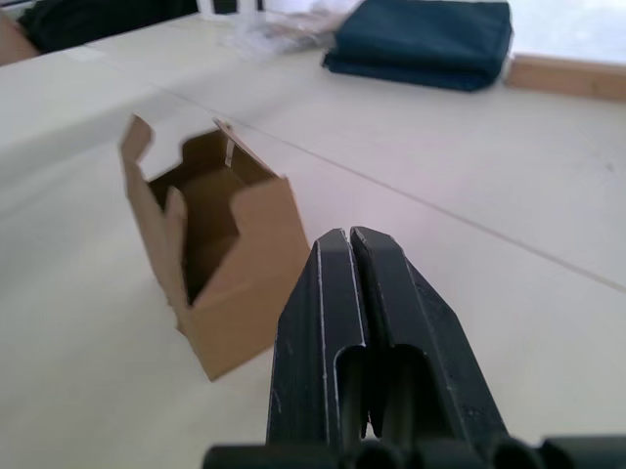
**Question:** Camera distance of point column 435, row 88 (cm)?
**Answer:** Around 49.0 centimeters.

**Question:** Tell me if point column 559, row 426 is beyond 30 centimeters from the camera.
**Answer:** no

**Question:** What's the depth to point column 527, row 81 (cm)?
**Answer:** It's 46.0 centimeters away.

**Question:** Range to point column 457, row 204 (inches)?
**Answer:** Point column 457, row 204 sits about 12.0 inches away.

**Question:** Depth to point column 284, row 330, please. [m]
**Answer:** Its depth is about 0.067 meters.

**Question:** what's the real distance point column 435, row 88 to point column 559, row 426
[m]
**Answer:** I'd say 0.418 meters.

